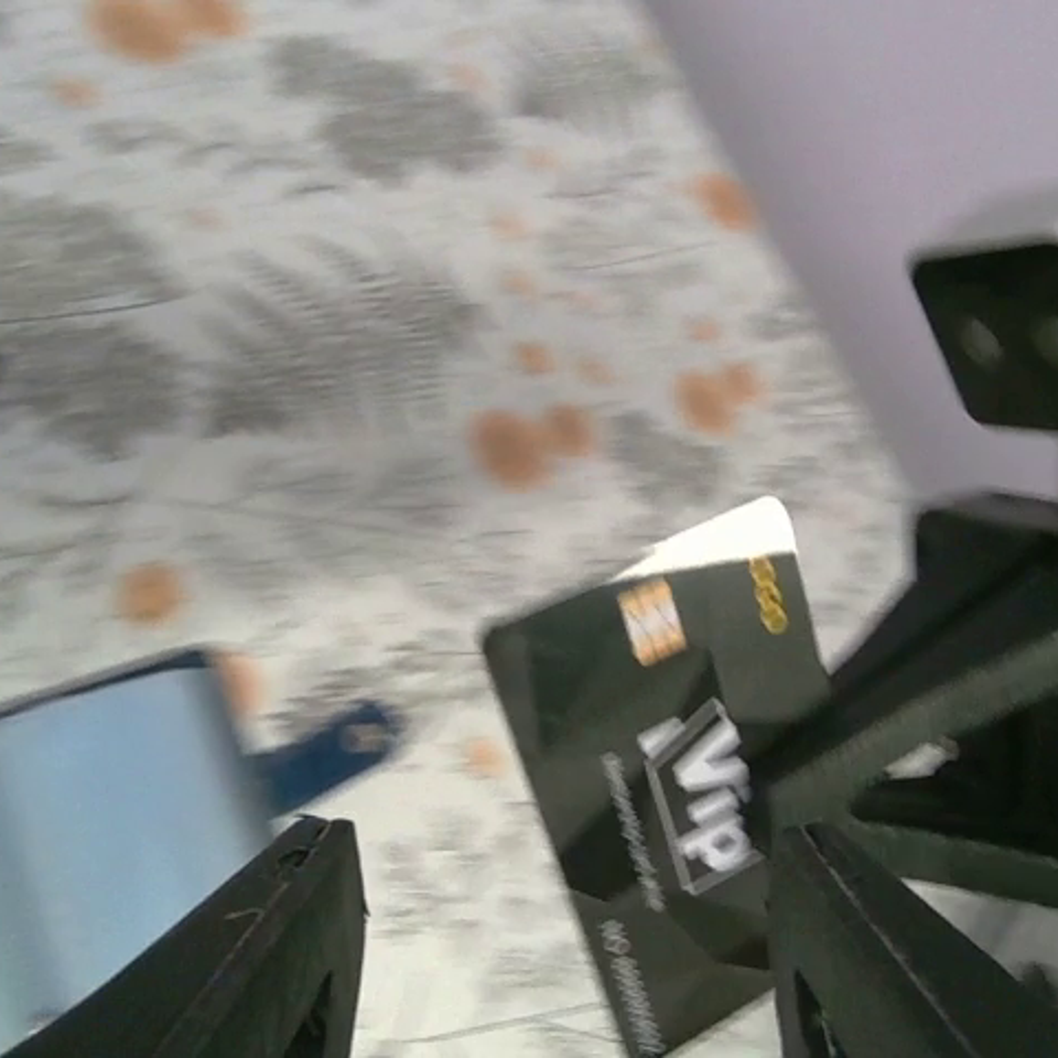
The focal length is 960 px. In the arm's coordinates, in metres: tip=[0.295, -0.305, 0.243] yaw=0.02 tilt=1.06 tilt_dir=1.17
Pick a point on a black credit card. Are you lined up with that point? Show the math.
Black credit card: at (668, 702)
Where the gripper would land, going straight down: (82, 973)
Offset right in the picture ≈ 0.040 m
Offset up in the picture ≈ 0.032 m
Picture right, in the arm's axes = (cos(yaw), sin(yaw)) = (cos(0.02), sin(0.02)) = (1.000, 0.020)
Picture up, in the arm's axes = (-sin(yaw), cos(yaw)) = (-0.020, 1.000)
Move = offset right · picture right + offset up · picture up = 0.040 · (1.000, 0.020) + 0.032 · (-0.020, 1.000) = (0.039, 0.033) m
Goal = tip + move = (0.295, -0.305) + (0.039, 0.033) = (0.334, -0.272) m
Length of the move = √(0.039² + 0.033²) = 0.051 m
Lined up (within 0.02 m)? 0.051 ≥ 0.02, so no
